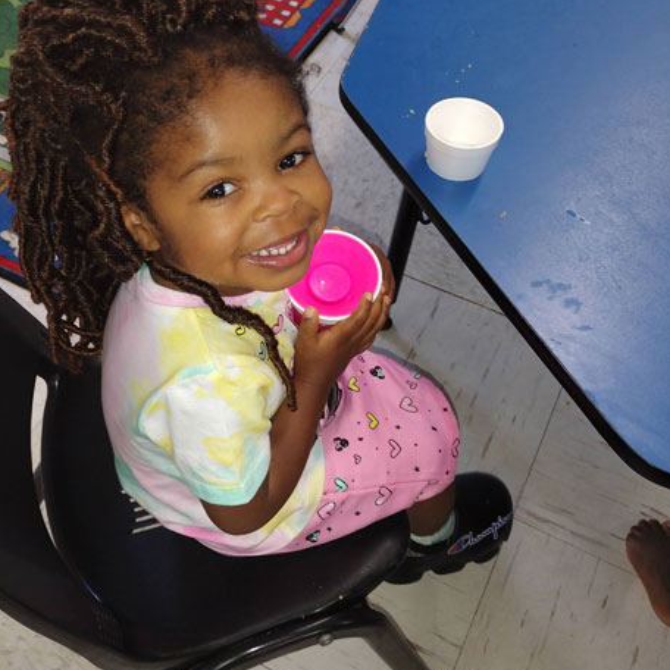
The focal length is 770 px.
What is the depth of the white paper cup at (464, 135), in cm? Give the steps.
Edge pixels: (464, 97), (464, 182)
Actual size ~ 11.9 cm
Apparent size = 182 - 97 = 85 px
Distance = focal length * actual size / apparent size = 770 * 11.9 / 85 = 107.8 cm
